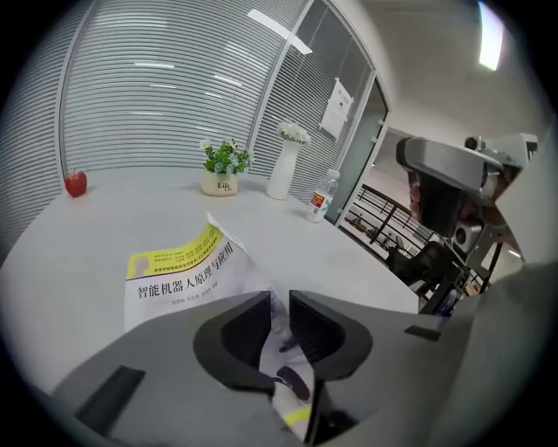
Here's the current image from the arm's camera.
Hey, which is nearer the camera, the spot at (183, 180) or the spot at (248, 181)?
the spot at (183, 180)
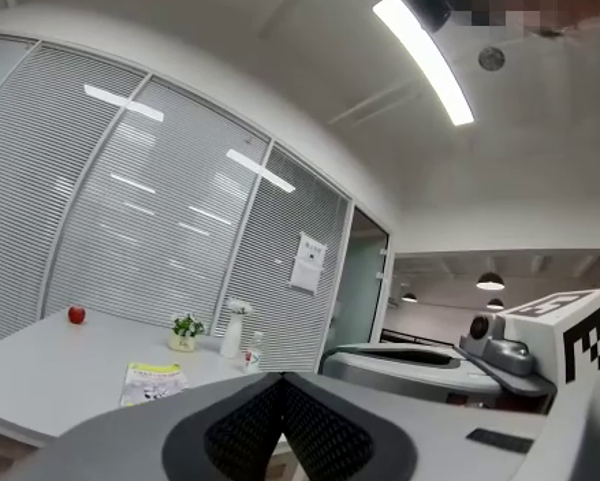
Hey, which is nearer the camera, the spot at (304, 294) or the spot at (131, 157)?
the spot at (131, 157)
